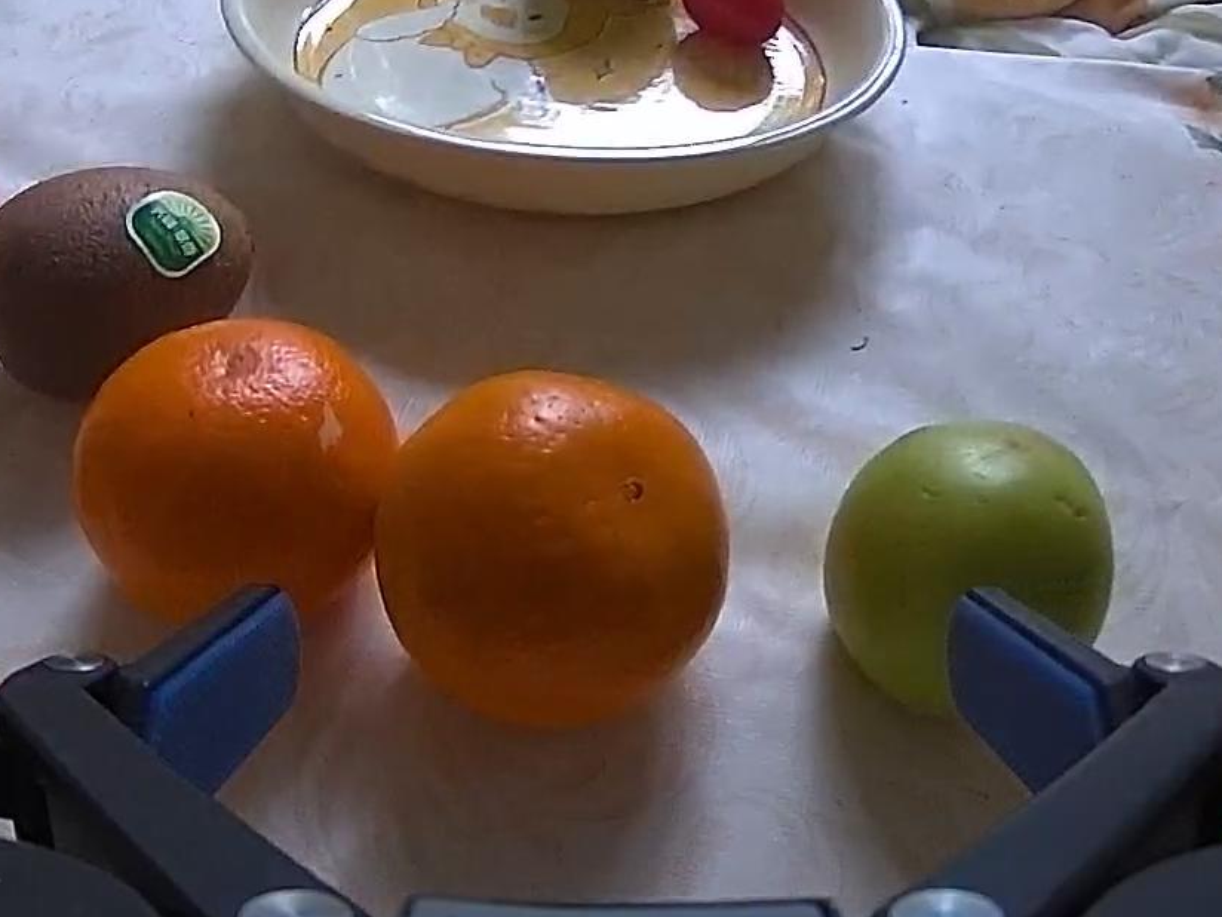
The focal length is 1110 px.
> If the orange at [555, 546] were pushed directly away from the green fruit at [967, 505], would it move to the left or right in the image?
left
> From the camera's perspective, is 'to the left of the orange at [555, 546]' a wrong description of where the green fruit at [967, 505] is?
yes
